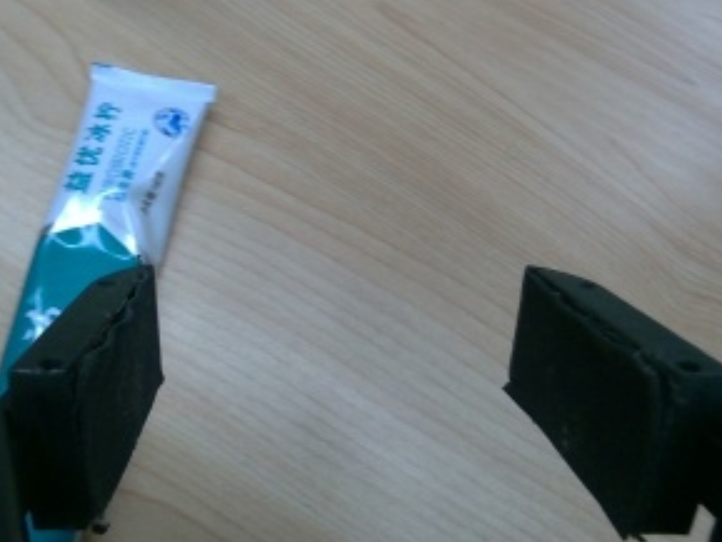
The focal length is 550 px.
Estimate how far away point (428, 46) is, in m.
0.236
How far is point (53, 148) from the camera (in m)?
0.193
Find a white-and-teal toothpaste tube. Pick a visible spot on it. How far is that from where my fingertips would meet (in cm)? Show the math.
Where the fingertips would meet: at (331, 296), depth ~ 11.2 cm
White-and-teal toothpaste tube: at (108, 228), depth ~ 16.7 cm
Ahead = object depth - fingertip depth = 16.7 - 11.2 = 5.5 cm
Right of the fingertips ~ -6.4 cm
Down from the fingertips ~ -1.8 cm
Distance = sqrt(ahead**2 + right**2 + down**2) = sqrt(5.5**2 + (-6.4)**2 + (-1.8)**2) = 8.6 cm
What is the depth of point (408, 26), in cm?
23.8
